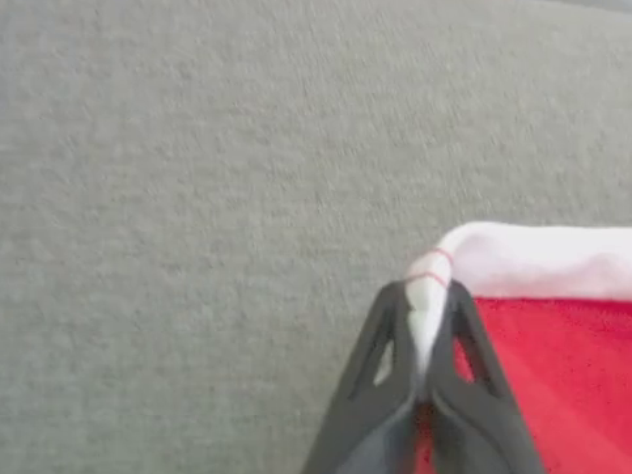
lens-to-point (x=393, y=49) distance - 240 mm
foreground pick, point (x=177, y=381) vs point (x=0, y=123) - Point (x=177, y=381)
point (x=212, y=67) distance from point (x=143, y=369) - 107 mm
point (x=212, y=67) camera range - 215 mm
